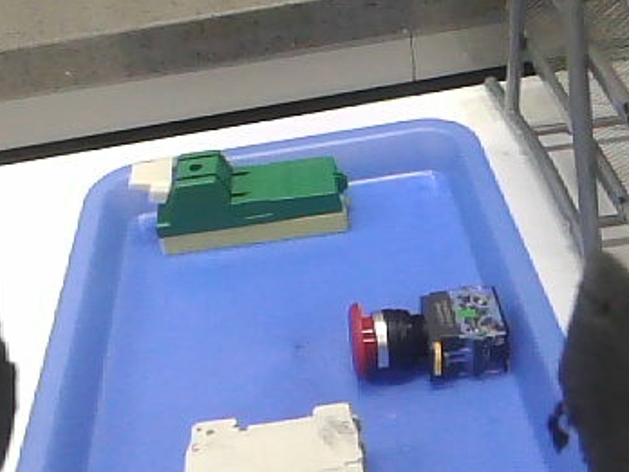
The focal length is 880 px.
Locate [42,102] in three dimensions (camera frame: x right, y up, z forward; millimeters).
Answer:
(-204, 100, 655)

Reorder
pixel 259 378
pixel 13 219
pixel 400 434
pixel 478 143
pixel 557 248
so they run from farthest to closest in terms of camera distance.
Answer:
1. pixel 13 219
2. pixel 478 143
3. pixel 557 248
4. pixel 259 378
5. pixel 400 434

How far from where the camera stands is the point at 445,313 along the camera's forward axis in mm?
453

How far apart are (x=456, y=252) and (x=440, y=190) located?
0.06 meters

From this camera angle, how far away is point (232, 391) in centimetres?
47.2

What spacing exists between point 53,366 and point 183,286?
0.10 meters

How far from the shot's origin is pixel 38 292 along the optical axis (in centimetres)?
55.8

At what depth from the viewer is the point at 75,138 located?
0.68m

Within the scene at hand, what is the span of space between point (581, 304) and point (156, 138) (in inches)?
23.79

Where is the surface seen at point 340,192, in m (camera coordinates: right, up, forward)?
(0.016, 0.027, 0.555)

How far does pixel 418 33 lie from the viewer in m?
0.64

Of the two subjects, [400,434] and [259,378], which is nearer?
[400,434]

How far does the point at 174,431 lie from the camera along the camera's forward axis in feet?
1.50

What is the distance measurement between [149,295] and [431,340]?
182 millimetres

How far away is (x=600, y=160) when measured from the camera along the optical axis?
46.5 cm

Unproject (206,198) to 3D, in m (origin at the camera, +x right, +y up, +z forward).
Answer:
(-0.066, 0.023, 0.540)

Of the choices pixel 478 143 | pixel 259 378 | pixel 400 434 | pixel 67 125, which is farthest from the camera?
pixel 67 125

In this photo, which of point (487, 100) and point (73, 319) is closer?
point (73, 319)

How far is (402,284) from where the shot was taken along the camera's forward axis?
0.52m

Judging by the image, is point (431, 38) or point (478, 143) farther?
point (431, 38)

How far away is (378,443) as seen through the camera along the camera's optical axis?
436 millimetres

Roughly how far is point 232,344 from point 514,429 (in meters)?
0.16

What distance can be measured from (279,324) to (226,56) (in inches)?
9.11
